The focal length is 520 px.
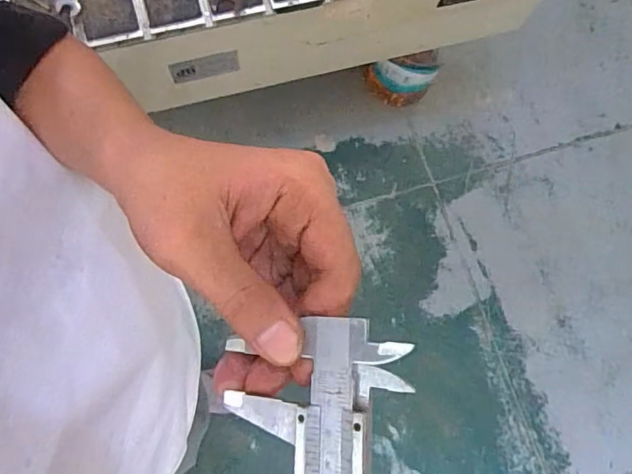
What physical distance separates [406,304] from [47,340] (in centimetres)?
129.1

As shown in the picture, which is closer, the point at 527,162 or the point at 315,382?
the point at 315,382

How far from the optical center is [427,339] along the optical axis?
1516mm

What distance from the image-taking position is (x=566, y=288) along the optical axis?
5.060 ft

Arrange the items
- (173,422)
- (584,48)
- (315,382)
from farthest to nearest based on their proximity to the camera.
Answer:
(584,48)
(173,422)
(315,382)

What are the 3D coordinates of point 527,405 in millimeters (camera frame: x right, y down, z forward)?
(576, 453, 1484)

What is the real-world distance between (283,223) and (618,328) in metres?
1.616

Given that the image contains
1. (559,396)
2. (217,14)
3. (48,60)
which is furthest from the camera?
(559,396)

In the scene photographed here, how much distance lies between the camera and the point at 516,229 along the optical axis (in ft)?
5.167

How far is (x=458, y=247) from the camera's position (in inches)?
61.12

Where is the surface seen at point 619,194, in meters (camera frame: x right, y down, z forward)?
(0.957, -0.140, 1.655)

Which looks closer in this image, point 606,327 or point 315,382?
point 315,382

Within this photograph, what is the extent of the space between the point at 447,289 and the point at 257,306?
4.588 ft

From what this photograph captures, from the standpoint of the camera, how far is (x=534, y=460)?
1458 mm

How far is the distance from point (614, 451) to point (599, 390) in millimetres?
154

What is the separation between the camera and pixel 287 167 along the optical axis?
0.195 m

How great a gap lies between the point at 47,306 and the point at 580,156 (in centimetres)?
169.7

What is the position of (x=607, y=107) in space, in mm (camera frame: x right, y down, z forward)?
(955, -432, 1692)

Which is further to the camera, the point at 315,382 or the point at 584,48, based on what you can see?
the point at 584,48

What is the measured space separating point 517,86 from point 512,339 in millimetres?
788

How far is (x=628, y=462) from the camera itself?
1471mm

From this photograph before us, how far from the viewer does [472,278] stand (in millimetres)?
1529

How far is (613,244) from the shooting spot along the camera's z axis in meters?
1.611
